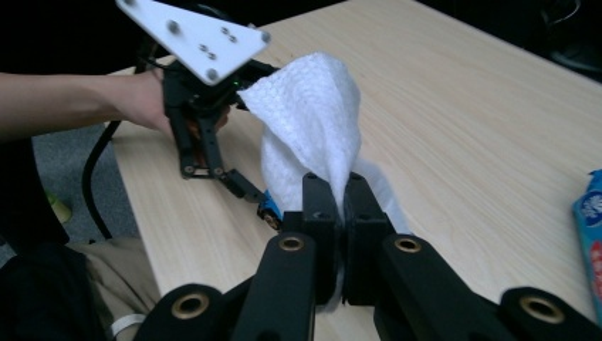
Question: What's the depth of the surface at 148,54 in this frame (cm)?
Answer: 25.0 cm.

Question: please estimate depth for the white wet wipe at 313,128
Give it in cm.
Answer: 9.8 cm.

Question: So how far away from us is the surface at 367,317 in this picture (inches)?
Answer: 9.3 in.

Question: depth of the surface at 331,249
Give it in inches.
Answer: 2.9 in.

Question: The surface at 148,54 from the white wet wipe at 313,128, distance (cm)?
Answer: 21.5 cm.

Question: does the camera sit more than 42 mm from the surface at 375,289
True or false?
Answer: True.

